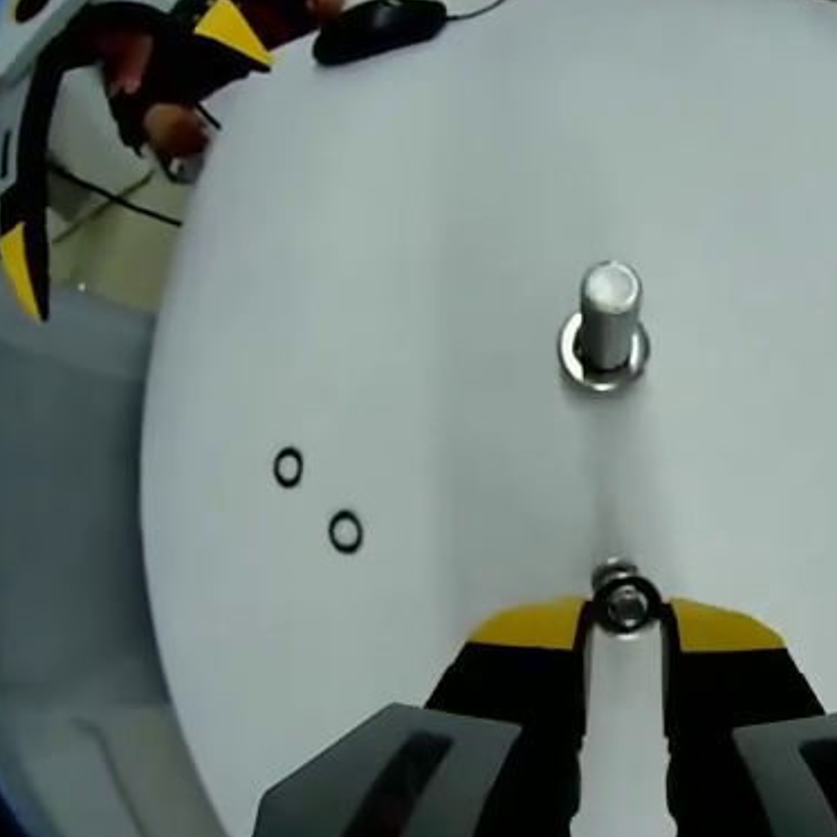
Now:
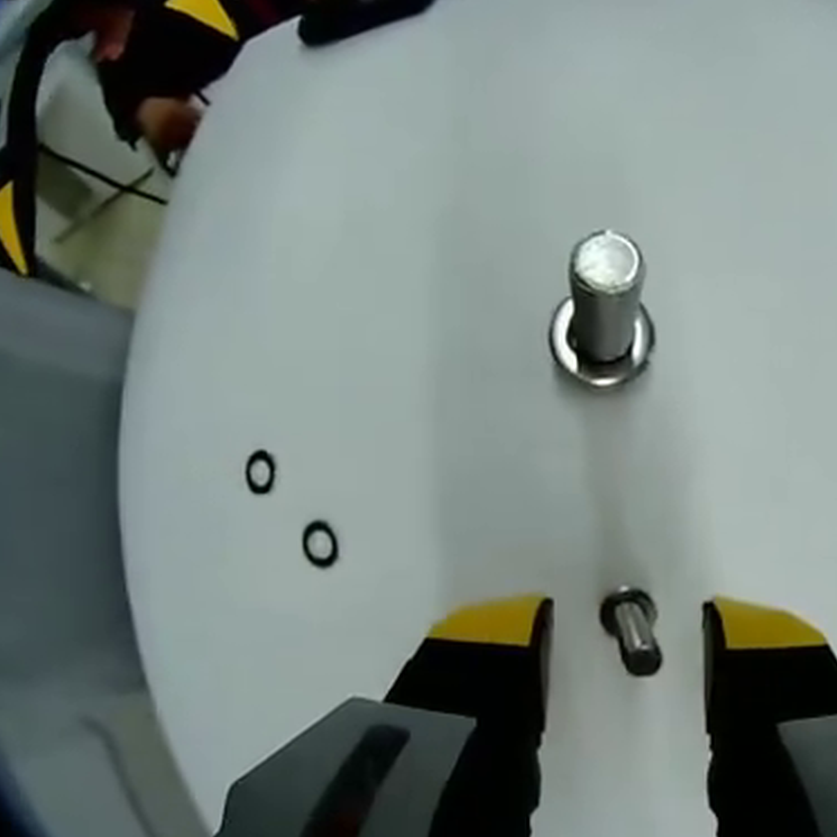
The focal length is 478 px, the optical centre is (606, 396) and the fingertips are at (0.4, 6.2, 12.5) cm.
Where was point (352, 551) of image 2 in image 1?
[375, 539]
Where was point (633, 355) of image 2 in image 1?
[631, 364]
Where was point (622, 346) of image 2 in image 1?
[621, 357]
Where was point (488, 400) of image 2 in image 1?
[500, 403]
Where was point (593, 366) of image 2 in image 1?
[595, 374]
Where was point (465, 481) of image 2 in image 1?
[478, 476]
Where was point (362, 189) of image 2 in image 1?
[381, 211]
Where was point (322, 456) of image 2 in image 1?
[345, 452]
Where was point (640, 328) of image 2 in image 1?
[637, 341]
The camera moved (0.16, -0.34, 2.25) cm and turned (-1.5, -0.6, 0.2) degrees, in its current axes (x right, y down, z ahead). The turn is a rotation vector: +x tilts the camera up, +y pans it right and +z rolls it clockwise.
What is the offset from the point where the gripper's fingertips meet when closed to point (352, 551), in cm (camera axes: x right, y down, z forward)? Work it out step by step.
Match in image 1: (375, 539)
Lens distortion: too large to triangulate
Depth by eye ≈ 15.4 cm
Right of the camera ≈ -9.5 cm
Down from the camera ≈ 5.8 cm
From the fingertips = (right, down, depth) − fingertips = (-9.5, 5.8, 15.4) − (0.4, 6.2, 12.5) = (-9.9, -0.4, 2.9) cm
Between the fingers? no
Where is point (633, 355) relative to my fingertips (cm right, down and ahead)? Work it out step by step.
Match in image 1: (631, 364)
Lens distortion: small
Without the rotation = (631, 364) rotated by (1.5, 0.6, -0.2) degrees = (636, 351)
Parallax in y = 351 − 355 = -4 px, too small to triangulate
Depth by eye ≈ 15.6 cm
Right of the camera = (x − centre x) × depth ÷ focal length = (633 − 606) × 15.6 ÷ 478 = 0.9 cm
Down from the camera = (y − centre y) × depth ÷ focal length = (355 − 396) × 15.6 ÷ 478 = -1.3 cm
From the fingertips = (right, down, depth) − fingertips = (0.9, -1.3, 15.6) − (0.4, 6.2, 12.5) = (0.5, -7.5, 3.1) cm
Between the fingers? no
